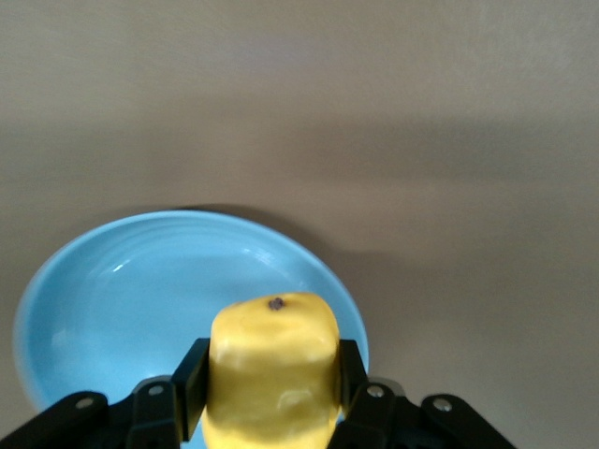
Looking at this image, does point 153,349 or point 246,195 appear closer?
point 246,195

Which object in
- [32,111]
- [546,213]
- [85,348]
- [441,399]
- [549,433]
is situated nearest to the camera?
[441,399]

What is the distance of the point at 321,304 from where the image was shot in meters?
0.144

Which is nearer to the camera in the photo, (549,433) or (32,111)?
(32,111)

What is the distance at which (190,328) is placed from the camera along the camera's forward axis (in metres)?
0.228

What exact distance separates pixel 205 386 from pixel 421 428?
0.280 feet

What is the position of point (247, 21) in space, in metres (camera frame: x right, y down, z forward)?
(-0.026, -0.098, 0.171)

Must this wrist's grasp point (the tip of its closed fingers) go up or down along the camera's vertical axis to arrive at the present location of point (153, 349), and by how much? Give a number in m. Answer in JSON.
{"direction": "down", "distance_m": 0.020}

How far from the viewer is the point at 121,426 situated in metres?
0.104

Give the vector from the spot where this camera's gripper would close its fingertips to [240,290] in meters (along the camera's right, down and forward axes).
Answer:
(-0.026, -0.021, 0.054)

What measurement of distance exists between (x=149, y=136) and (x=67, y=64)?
0.050m

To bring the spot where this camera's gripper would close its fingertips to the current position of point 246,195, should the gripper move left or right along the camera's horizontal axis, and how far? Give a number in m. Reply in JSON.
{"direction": "left", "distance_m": 0.020}

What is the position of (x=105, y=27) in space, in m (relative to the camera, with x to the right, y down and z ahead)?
(-0.094, -0.095, 0.172)

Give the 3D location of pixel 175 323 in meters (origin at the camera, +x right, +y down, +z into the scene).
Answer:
(-0.079, 0.061, 0.226)

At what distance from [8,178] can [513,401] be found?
352 millimetres

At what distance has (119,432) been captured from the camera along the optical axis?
0.336 feet

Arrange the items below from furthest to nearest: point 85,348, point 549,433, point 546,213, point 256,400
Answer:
1. point 549,433
2. point 85,348
3. point 546,213
4. point 256,400

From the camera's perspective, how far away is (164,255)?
210 mm

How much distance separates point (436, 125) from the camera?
19.0cm

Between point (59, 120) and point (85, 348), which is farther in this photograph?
point (85, 348)

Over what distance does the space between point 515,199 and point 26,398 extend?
0.343 meters

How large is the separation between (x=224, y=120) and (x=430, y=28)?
111 mm

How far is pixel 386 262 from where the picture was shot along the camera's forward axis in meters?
0.216

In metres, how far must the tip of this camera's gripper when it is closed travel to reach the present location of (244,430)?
0.036

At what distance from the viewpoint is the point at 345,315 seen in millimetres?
212

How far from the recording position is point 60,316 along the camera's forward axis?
0.216m

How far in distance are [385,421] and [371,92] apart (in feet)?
0.488
